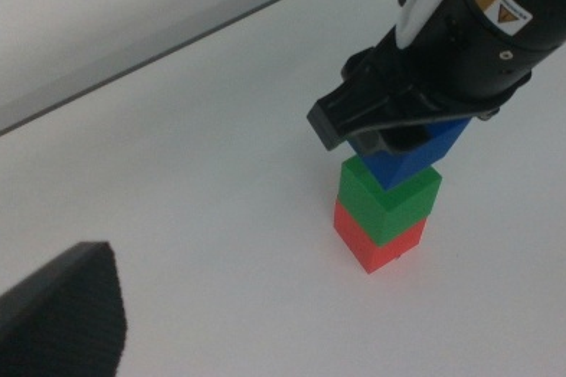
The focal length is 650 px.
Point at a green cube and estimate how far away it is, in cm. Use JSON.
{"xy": [388, 212], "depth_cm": 43.2}
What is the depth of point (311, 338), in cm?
47.1
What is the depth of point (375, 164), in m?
0.406
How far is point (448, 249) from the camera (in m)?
0.522
